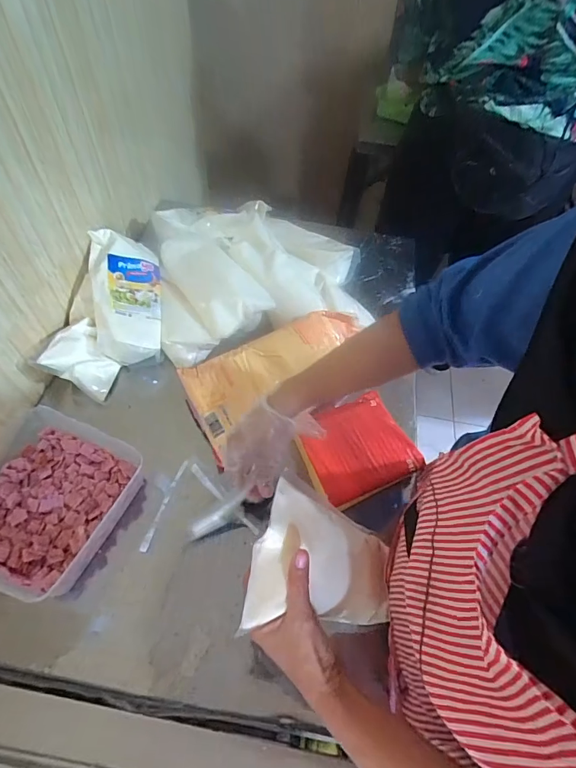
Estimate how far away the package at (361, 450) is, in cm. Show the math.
Edge pixels: (312, 481), (406, 434)
Actual span ~ 15.2 cm
Apparent span = sqrt((406 - 312)**2 + (481 - 434)**2) = 105 px
Focal length ~ 400 px
Distance = focal length * actual span / apparent span = 400 * 15.2 / 105 = 57.9 cm
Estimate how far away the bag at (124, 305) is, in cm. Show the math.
Edge pixels: (119, 233), (123, 365)
Actual span ~ 22.5 cm
Apparent span = sqrt((123 - 119)**2 + (365 - 233)**2) = 132 px
Distance = focal length * actual span / apparent span = 400 * 22.5 / 132 = 68.2 cm
